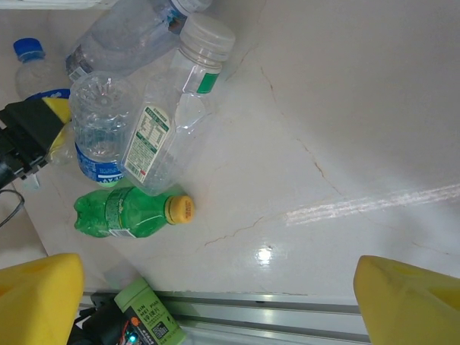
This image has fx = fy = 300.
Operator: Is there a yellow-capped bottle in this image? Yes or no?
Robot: yes
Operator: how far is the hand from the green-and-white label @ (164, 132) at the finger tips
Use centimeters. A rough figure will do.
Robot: 17 cm
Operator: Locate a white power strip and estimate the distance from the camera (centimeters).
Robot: no white power strip in view
